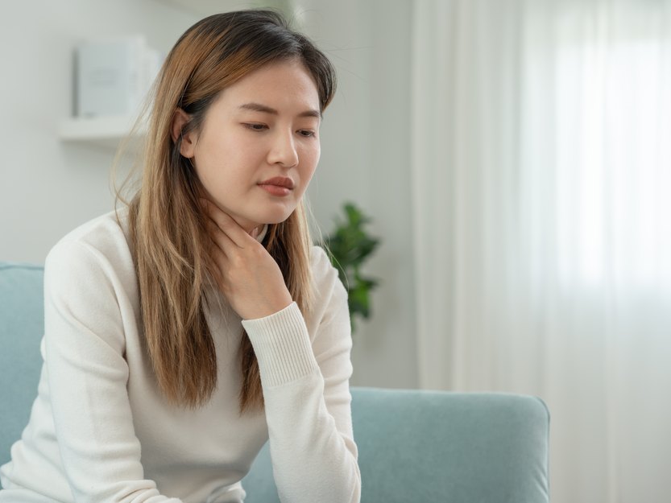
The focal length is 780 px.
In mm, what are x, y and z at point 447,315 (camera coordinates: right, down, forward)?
(522, 297, 3631)

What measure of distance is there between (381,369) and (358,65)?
5.03ft

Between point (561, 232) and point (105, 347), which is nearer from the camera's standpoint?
point (105, 347)

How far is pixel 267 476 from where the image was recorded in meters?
1.56

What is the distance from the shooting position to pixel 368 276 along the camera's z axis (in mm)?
3870

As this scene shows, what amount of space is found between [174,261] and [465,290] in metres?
2.55

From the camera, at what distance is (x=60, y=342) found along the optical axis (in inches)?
41.3

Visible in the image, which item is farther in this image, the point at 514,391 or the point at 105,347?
the point at 514,391

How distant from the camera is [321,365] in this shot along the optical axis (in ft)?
4.41

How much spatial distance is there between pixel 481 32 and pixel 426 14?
0.96 feet

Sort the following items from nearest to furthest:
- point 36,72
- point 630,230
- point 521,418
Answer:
point 521,418 → point 36,72 → point 630,230

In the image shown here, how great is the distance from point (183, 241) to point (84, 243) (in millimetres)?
143

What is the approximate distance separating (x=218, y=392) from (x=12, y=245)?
129 cm

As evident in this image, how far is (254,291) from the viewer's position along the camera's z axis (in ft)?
3.91

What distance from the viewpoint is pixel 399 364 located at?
12.7 ft

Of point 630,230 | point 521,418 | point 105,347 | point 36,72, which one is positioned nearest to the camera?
point 105,347

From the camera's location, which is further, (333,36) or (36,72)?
(333,36)

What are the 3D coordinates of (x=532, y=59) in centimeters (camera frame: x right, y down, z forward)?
(87, -85, 345)

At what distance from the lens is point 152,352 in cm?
112

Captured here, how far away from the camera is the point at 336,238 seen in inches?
143

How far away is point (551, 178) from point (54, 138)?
2068mm

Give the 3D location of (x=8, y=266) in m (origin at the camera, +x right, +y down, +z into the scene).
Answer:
(-0.65, 0.03, 1.54)

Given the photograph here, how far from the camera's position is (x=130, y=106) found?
2.36 metres
